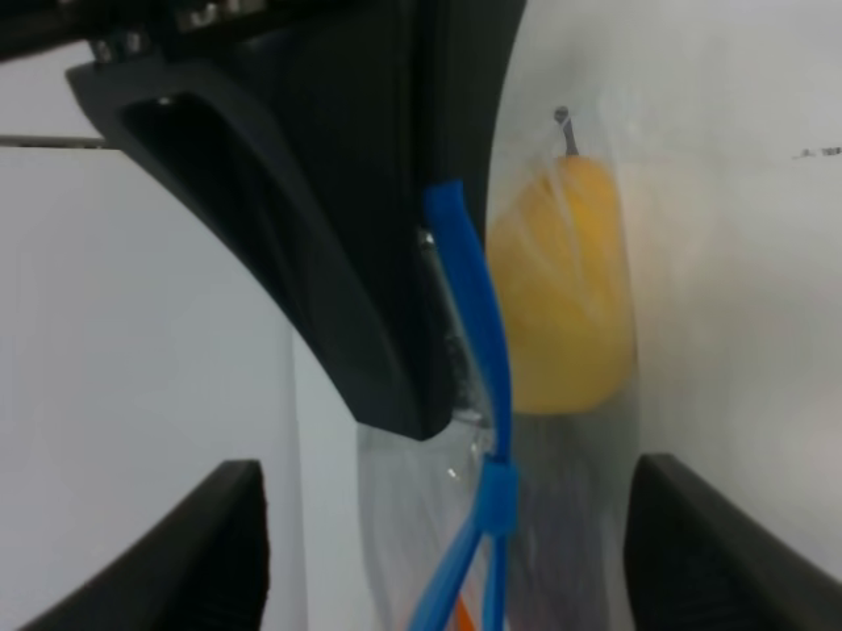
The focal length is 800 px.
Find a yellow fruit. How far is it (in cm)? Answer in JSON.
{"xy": [566, 301], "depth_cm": 23.6}
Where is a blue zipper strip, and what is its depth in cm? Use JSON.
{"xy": [475, 329], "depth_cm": 11.8}
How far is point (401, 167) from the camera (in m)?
0.10
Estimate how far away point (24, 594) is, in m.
0.47
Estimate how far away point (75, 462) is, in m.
0.48
